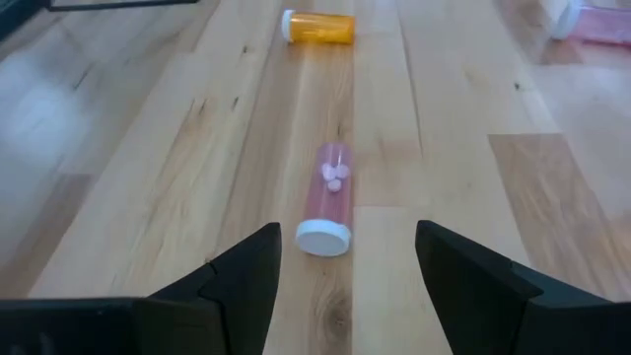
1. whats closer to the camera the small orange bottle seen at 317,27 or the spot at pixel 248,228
the spot at pixel 248,228
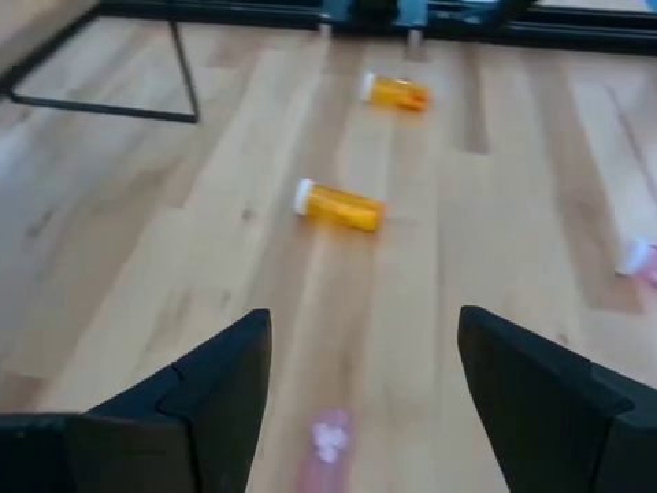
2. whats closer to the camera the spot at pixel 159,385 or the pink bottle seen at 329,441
the spot at pixel 159,385
